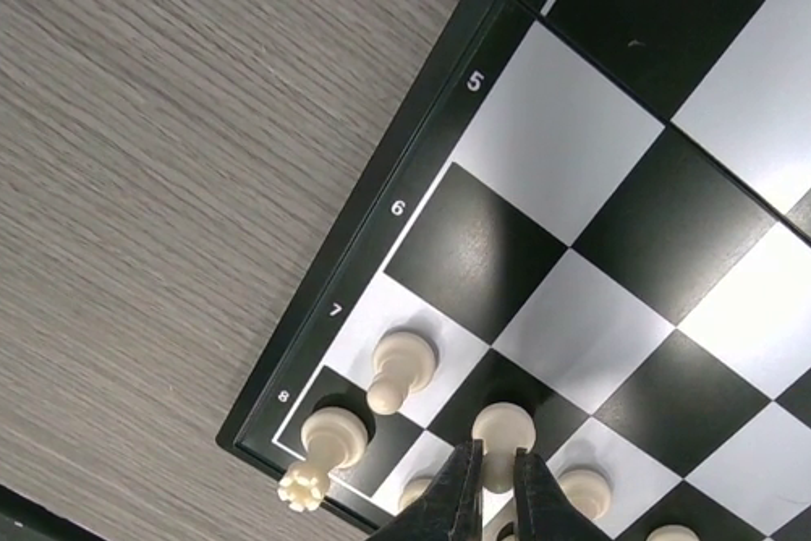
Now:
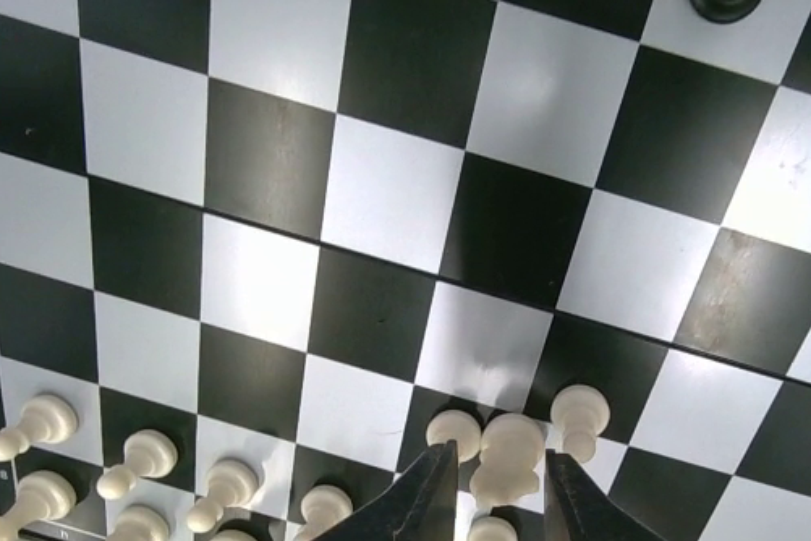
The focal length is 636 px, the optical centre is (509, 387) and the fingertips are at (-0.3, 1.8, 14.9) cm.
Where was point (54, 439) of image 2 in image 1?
[411, 391]
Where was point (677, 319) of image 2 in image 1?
out of view
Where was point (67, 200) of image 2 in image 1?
[619, 138]
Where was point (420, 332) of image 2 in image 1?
out of view
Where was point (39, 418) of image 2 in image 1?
[415, 364]
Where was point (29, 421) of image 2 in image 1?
[407, 368]
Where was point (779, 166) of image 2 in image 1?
out of view
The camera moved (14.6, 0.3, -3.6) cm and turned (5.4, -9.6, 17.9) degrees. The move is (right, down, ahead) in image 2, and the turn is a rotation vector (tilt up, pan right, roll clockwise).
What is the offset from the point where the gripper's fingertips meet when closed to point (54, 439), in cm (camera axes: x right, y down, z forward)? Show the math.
In image 1: (411, 391)
Lens distortion: small
Without the rotation = (411, 391) rotated by (-5.4, 9.6, -17.9) degrees = (532, 463)
Shift in x = 532 − 54 = 478 px
Pixels from centre = 532 − 509 = 23 px
Depth = (focal length × move right − pixels from centre × move ahead) ÷ shift = (636 × 14.6 − 23 × (-3.6)) ÷ 478 = (9285.6 − (-82.8)) ÷ 478 = 9368.4 ÷ 478 = 19.6 cm
Right of the camera ≈ -14.2 cm
Down from the camera ≈ 1.6 cm
Offset = (right, down, depth) − fingertips = (-14.2, 1.6, 19.6) − (-0.3, 1.8, 14.9) = (-13.9, -0.2, 4.7) cm
Is that point where the fingertips would close? no
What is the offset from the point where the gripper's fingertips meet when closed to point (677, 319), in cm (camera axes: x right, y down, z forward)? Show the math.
In image 1: out of view, so can't triangulate
Depth ≈ 16.1 cm
Right of the camera = (x − centre x) × depth ÷ focal length = (677 − 509) × 16.1 ÷ 636 = 4.3 cm
Down from the camera = (y − centre y) × depth ÷ focal length = (319 − 387) × 16.1 ÷ 636 = -1.7 cm
Offset = (right, down, depth) − fingertips = (4.3, -1.7, 16.1) − (-0.3, 1.8, 14.9) = (4.6, -3.5, 1.2) cm
Is that point where the fingertips would close? no
